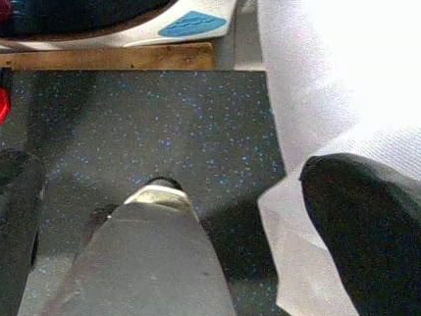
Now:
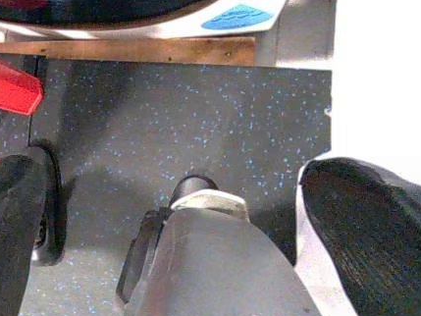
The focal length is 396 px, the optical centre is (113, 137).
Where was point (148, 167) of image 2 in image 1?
[115, 171]
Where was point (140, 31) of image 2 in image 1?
[101, 41]
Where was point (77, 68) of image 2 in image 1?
[41, 78]
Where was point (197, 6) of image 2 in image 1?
[151, 14]
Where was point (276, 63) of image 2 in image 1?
[234, 66]
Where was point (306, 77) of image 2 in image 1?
[259, 78]
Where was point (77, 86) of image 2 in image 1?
[42, 96]
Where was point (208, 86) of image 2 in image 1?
[168, 91]
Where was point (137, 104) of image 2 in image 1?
[102, 111]
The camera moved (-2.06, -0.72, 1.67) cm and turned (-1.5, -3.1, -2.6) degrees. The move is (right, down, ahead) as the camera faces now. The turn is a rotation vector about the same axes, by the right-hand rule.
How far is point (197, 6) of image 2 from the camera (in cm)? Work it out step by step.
Same point in image 1: (151, 14)
Lens distortion: small
Without the rotation = (151, 14) rotated by (1.5, 3.1, 2.6) degrees = (179, 4)
Shift in x = 179 - 197 = -18 px
Pixels from centre = 179 - 113 = 66 px
Depth = (focal length * move right - pixels from centre * move ahead) / shift = (396 * (-2.06) - 66 * 1.67) / (-18) = (-815.76 - 110.22) / (-18) = -925.98 / (-18) = 51.4 cm
